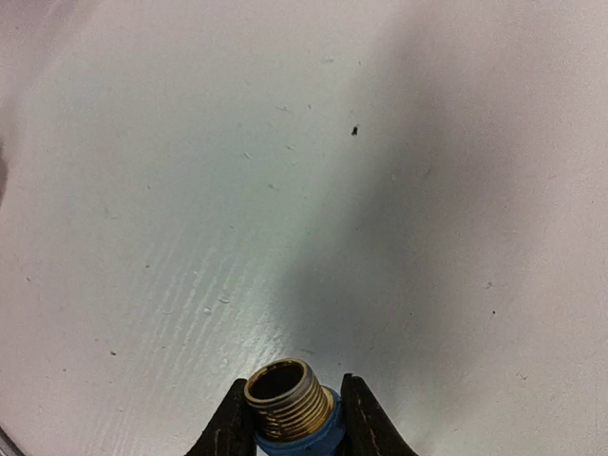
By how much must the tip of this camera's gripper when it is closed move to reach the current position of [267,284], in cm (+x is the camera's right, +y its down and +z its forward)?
(-1.5, -2.7, 4.4)

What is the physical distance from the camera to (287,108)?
5.41 inches

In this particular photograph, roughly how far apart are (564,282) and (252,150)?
159mm

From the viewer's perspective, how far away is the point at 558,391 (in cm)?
11.6

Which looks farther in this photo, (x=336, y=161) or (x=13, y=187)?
(x=13, y=187)

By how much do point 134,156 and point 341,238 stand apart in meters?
0.109

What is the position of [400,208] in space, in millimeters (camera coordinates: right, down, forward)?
(42, -8, 130)

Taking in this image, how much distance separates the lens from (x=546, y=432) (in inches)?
4.57

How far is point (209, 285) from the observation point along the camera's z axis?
14.2 cm

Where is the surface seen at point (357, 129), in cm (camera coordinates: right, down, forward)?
(2.6, -4.2, 13.3)

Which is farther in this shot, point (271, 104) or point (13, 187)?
point (13, 187)

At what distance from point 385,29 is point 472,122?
0.059 metres

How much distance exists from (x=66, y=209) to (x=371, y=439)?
0.186m

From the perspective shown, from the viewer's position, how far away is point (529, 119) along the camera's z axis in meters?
0.121

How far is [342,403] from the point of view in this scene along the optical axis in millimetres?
83

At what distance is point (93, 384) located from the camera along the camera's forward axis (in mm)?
153

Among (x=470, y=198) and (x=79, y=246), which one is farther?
(x=79, y=246)

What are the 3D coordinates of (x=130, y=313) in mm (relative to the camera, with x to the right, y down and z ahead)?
(-85, 43, 148)

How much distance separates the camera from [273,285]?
138mm

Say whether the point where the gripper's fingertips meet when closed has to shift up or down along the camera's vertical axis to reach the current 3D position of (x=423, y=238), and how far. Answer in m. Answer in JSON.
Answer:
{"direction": "up", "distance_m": 0.047}

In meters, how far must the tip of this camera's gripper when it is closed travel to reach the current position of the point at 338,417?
0.018

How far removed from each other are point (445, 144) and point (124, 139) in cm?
15.5

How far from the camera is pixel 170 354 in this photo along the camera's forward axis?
5.71 inches

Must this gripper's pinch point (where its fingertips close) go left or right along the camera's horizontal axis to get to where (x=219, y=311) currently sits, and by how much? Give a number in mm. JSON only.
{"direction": "left", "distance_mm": 37}

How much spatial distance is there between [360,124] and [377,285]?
0.223ft
